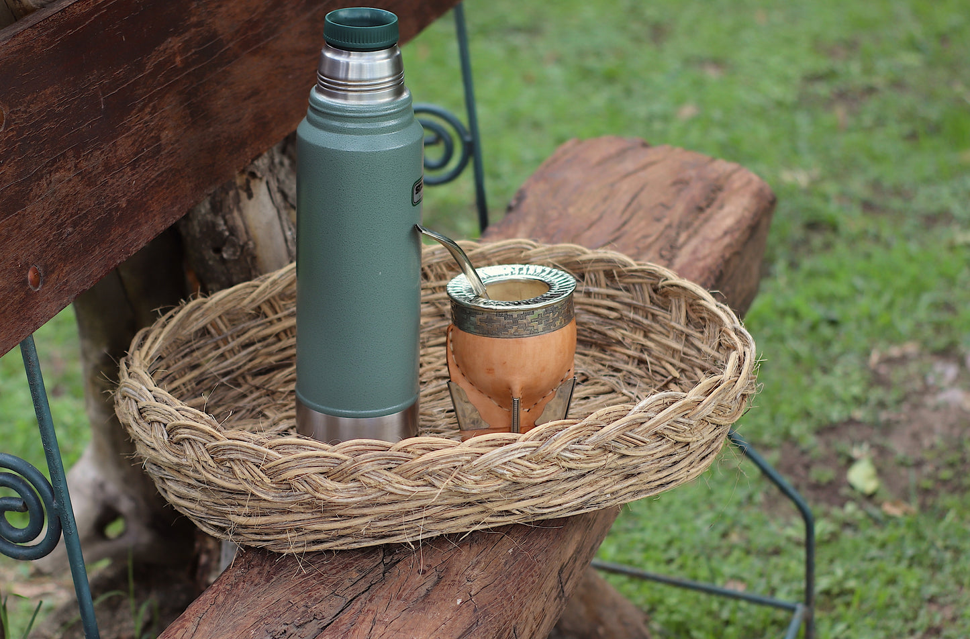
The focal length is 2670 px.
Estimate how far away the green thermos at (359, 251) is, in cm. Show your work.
Opposite edges: (362, 8), (356, 439)
Physical size across the line of sight ≈ 31.1 cm
Apparent size = √((362 - 356)² + (439 - 8)²) = 431 px
Distance from the camera = focal length × physical size / apparent size = 2670 × 31.1 / 431 = 192.7 cm
